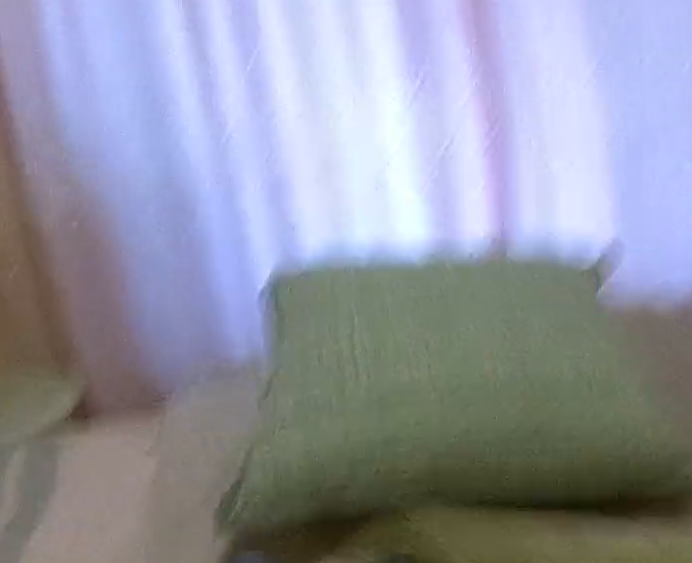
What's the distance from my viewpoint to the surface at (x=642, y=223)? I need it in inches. 64.6
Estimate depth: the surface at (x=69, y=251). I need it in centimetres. 149.1
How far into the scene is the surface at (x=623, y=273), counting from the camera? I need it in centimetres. 166.9
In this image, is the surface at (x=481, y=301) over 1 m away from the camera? No.
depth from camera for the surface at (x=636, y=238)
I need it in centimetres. 164.8
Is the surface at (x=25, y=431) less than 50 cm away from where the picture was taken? No.
